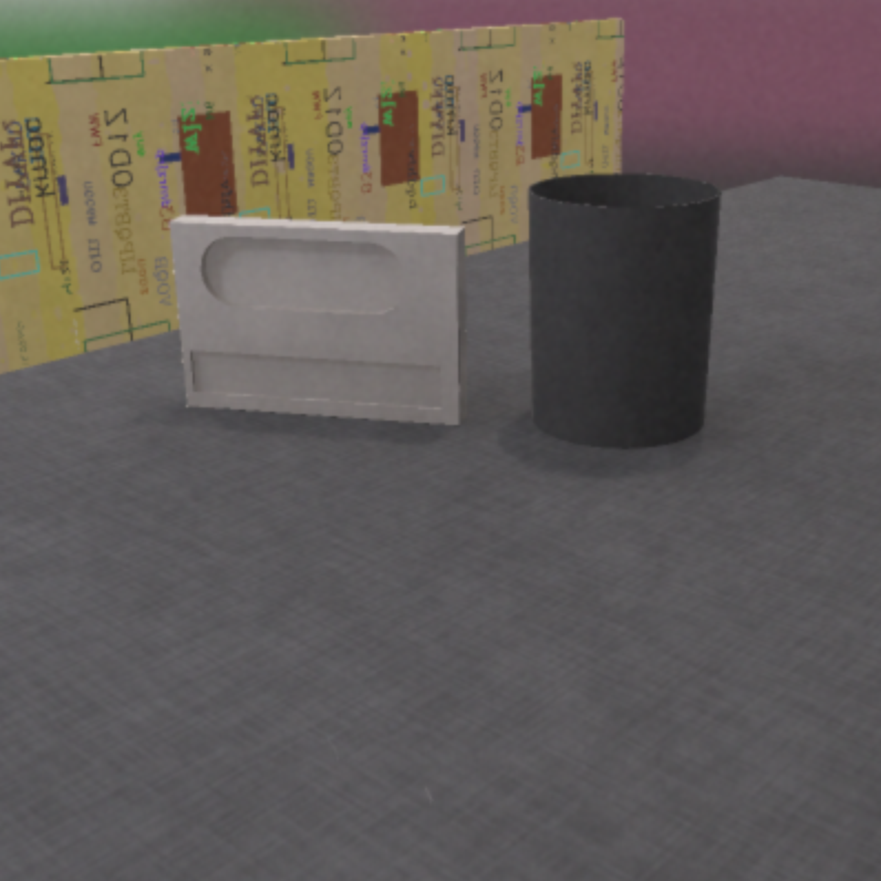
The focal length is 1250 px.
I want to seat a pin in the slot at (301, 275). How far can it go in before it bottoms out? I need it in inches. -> 0.3 inches
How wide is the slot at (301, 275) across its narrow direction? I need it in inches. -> 1.8 inches
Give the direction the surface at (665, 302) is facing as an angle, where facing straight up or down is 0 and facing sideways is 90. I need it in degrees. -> 89°
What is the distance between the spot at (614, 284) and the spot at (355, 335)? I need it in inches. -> 6.8 inches
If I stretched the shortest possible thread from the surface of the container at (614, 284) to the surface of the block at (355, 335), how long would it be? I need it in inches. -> 1.6 inches
